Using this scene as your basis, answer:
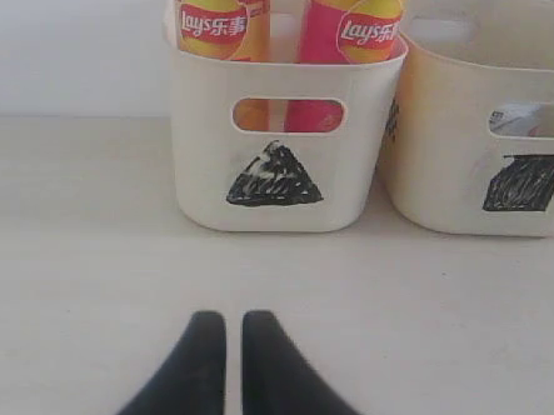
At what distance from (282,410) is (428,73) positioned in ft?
1.302

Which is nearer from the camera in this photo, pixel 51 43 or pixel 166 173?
pixel 166 173

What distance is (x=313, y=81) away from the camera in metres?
0.396

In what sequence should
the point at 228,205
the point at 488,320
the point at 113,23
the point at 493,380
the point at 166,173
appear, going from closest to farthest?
the point at 493,380 < the point at 488,320 < the point at 228,205 < the point at 166,173 < the point at 113,23

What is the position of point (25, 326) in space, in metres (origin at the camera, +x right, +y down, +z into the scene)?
(-0.153, 0.073, 0.368)

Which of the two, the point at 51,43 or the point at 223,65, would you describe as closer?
the point at 223,65

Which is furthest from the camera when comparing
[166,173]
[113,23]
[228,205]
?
[113,23]

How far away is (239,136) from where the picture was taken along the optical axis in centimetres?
41.4

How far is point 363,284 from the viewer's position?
434 mm

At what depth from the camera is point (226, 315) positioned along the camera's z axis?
11.1 centimetres

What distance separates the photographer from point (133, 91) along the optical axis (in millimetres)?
637

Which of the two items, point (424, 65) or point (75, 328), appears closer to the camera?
point (75, 328)

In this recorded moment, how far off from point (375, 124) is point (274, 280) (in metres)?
0.130

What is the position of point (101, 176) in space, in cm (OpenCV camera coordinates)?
(-15.4, -2.7, 53.3)

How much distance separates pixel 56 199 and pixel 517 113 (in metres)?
0.358

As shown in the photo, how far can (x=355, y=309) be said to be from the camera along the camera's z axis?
410mm

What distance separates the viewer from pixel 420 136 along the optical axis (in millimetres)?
468

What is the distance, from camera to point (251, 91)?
396 millimetres

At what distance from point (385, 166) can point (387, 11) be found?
0.566 ft

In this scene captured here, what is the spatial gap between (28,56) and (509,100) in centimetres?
44.8

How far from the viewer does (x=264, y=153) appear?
0.423 metres

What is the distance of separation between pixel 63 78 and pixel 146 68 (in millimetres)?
86

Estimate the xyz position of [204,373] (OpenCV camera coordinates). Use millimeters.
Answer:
(-10, 24, 88)
